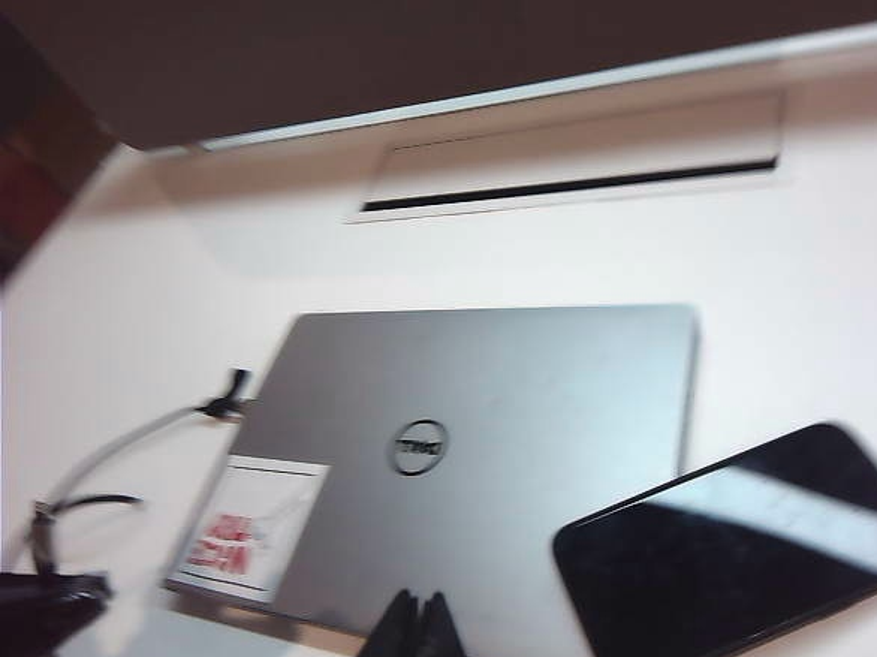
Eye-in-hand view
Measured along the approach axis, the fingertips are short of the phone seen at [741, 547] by 0.167 m.
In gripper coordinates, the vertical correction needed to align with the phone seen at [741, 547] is 0.162 m down.
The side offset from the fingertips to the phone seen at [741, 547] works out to 0.125 m right.
